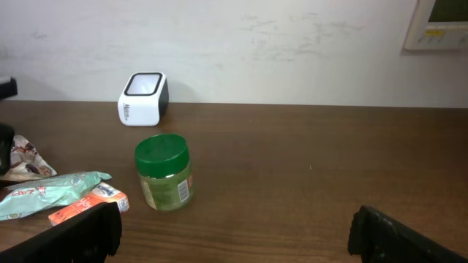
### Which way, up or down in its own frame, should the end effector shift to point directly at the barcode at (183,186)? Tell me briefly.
Move down.

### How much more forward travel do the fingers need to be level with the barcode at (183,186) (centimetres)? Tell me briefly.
17.4 cm along the approach axis.

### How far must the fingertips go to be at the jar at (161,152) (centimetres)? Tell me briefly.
Around 21.3 cm, I'd say.

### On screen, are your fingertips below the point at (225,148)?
Yes.

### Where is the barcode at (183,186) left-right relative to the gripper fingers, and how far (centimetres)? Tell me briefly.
6.3 cm to the left, approximately.

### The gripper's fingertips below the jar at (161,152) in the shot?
Yes.

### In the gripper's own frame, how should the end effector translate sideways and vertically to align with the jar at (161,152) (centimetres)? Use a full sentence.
It's 8.6 cm to the left and 7.3 cm down in the gripper's frame.

